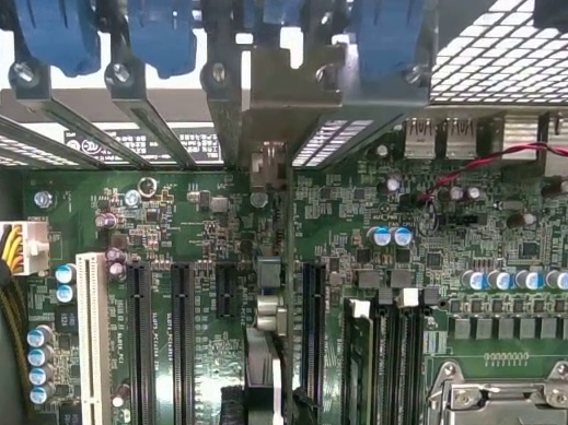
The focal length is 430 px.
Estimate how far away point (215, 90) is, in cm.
9.2
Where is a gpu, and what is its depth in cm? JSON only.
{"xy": [265, 372], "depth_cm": 13.9}
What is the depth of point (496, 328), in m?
0.20
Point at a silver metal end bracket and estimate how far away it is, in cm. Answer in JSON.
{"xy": [274, 103], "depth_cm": 9.2}
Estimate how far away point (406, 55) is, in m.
0.08
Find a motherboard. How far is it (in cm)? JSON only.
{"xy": [509, 316], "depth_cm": 20.6}
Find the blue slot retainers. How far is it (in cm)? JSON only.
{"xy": [160, 33], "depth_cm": 7.8}
